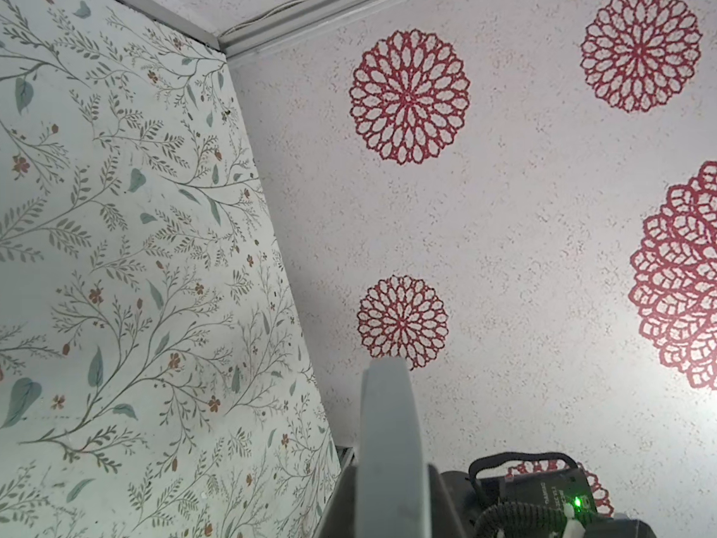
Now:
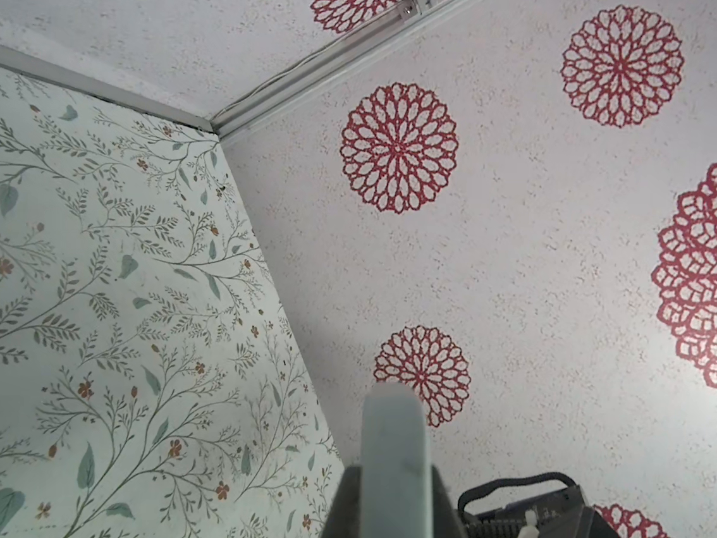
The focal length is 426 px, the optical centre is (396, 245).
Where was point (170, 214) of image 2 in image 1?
[177, 132]
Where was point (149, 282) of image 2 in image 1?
[156, 199]
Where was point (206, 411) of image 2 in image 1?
[203, 330]
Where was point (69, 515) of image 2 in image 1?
[81, 409]
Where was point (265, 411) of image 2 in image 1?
[255, 337]
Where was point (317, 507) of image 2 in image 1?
[294, 428]
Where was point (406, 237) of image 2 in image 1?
[405, 189]
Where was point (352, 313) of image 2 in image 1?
[342, 254]
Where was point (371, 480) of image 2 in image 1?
on the gripper
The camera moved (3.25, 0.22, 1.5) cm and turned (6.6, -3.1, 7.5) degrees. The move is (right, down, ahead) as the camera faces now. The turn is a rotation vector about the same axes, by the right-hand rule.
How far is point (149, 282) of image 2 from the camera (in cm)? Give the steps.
Same point in image 1: (156, 199)
Lens distortion: small
Without the rotation = (156, 199) rotated by (-6.6, 3.1, -7.5) degrees = (185, 278)
Parallax in x = 185 - 149 = 36 px
Pixels from centre = 185 - 396 = -211 px
Depth = (focal length · move right - pixels from centre · move ahead) / parallax = (426 · 3.25 - (-211) · 1.5) / 36 = (1384.5 - (-316.5)) / 36 = 1701 / 36 = 47.2 cm
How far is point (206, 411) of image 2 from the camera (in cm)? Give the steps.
Same point in image 1: (203, 330)
Lens distortion: small, but non-square pixels can throw off triangulation
Estimated depth ≈ 47.3 cm
